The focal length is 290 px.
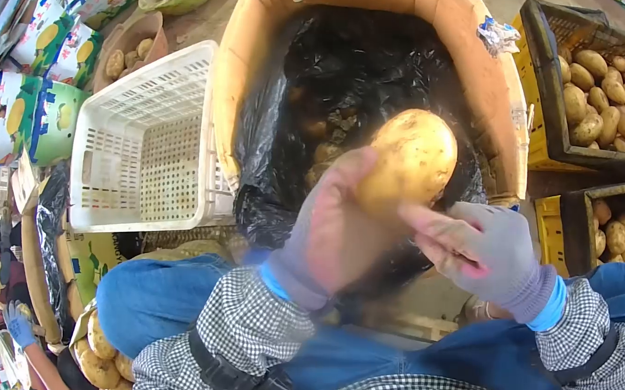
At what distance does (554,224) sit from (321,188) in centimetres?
62.7

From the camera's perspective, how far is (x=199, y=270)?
33.2cm

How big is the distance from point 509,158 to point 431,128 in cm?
17.4

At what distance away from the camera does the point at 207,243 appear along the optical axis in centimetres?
72.5

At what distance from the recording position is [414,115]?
0.758 ft

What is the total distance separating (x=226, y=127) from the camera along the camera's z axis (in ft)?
1.262

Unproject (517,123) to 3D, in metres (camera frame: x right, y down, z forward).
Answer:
(0.246, -0.095, 0.278)

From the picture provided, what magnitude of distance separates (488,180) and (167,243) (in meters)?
0.885

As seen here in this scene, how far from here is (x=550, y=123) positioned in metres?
0.426

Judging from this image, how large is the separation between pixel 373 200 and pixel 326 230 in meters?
0.049

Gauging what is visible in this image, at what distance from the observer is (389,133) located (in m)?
0.230

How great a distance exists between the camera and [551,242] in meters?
0.508

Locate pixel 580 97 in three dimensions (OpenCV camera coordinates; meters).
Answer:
(0.595, -0.251, 0.414)

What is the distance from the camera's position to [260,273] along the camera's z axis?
0.765ft

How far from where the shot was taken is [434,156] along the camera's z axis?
0.703ft

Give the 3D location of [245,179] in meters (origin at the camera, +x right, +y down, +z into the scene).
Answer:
(-0.084, -0.020, 0.354)
